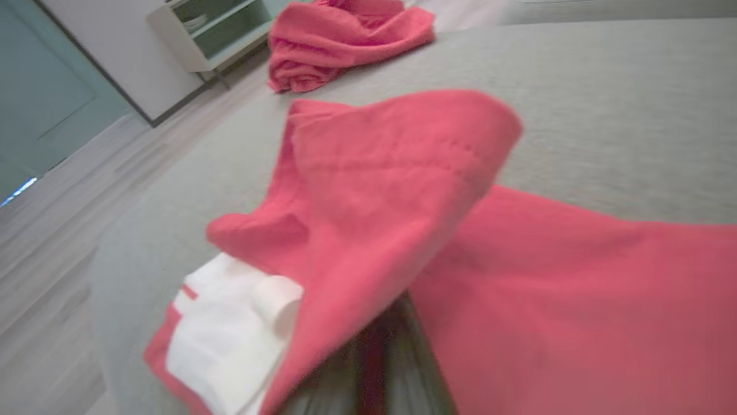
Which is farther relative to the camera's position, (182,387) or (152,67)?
(152,67)

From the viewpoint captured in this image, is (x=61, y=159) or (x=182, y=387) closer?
(x=182, y=387)

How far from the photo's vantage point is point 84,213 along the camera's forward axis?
139.1 centimetres

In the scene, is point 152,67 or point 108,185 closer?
point 108,185

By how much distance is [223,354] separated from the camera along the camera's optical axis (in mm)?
124

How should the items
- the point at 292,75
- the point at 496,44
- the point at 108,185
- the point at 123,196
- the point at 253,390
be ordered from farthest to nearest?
the point at 108,185 → the point at 123,196 → the point at 292,75 → the point at 496,44 → the point at 253,390

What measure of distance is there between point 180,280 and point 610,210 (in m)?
0.253

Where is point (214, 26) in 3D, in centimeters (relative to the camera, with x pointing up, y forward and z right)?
(125.7, 169.3, -94.8)

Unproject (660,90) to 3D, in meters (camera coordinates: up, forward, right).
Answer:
(0.074, 0.140, 0.152)

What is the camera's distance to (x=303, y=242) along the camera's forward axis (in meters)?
0.143

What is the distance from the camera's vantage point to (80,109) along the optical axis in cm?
223.1

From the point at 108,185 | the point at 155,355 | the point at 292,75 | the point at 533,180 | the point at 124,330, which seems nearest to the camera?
the point at 533,180

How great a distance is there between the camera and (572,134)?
14.1 centimetres

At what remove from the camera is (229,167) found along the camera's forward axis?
0.272 metres

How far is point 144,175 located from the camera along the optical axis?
140.1 cm

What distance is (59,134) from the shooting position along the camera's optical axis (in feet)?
7.192

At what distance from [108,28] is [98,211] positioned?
3.610ft

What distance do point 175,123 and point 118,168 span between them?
42.2cm

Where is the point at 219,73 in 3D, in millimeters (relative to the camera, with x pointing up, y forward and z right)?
(973, 1723, -925)

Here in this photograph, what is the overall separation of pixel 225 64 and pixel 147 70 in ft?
1.605

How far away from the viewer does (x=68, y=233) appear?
1.312 m

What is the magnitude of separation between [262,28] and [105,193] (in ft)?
4.477

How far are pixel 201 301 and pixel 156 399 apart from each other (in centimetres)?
7.1
